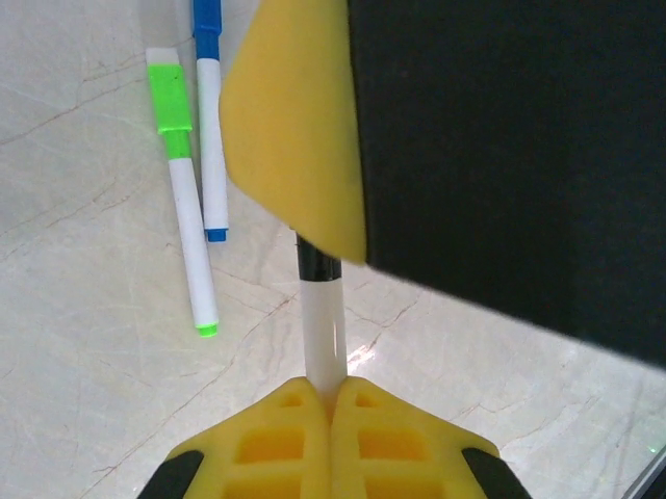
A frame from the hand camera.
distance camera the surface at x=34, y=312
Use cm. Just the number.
14.8
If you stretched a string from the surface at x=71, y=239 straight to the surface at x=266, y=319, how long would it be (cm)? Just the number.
8.4
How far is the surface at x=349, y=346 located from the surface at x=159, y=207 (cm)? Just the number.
11.0
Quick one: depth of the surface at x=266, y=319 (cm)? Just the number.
18.6
